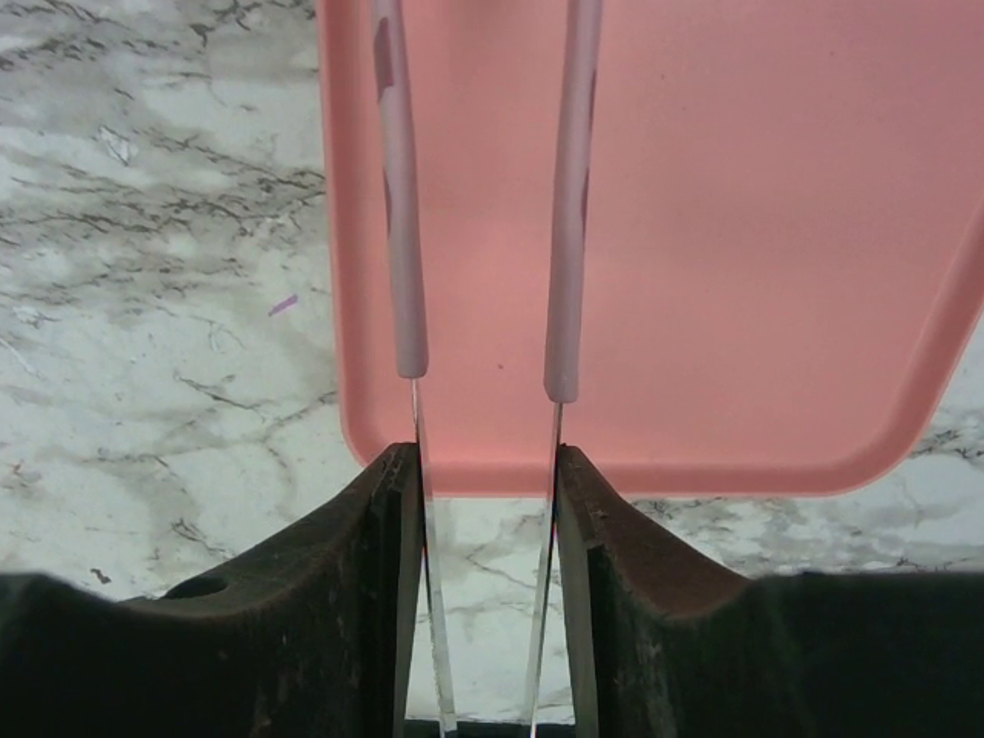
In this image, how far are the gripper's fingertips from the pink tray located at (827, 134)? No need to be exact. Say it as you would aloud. fifteen centimetres
